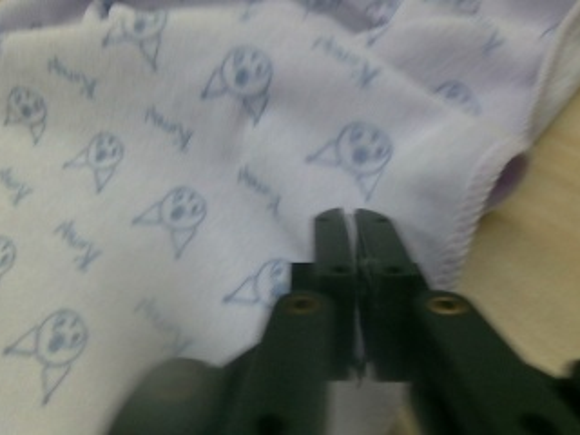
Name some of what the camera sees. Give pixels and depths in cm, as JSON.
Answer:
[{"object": "cloth", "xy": [156, 136], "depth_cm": 17.0}]

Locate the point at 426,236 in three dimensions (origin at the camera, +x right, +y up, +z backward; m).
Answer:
(0.036, -0.005, -0.101)

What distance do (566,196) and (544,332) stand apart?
0.165 feet

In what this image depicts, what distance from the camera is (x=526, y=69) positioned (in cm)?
14.0

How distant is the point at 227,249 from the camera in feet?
0.446

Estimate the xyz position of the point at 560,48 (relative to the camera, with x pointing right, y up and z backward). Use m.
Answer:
(0.100, 0.063, -0.138)

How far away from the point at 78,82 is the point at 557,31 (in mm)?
199

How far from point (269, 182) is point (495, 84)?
9.3 cm

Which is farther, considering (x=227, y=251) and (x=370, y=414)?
(x=227, y=251)

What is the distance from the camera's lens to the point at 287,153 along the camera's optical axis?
14.6cm

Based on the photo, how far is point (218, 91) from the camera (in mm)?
167

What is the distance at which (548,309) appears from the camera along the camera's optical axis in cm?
11.9

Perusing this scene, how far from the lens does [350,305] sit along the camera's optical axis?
0.255 feet

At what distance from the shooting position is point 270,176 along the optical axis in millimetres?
145

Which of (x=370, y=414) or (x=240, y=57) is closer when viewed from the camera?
(x=370, y=414)

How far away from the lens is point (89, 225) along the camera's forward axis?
0.156m

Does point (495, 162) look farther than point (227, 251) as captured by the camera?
No

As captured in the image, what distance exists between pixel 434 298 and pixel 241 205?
91 millimetres
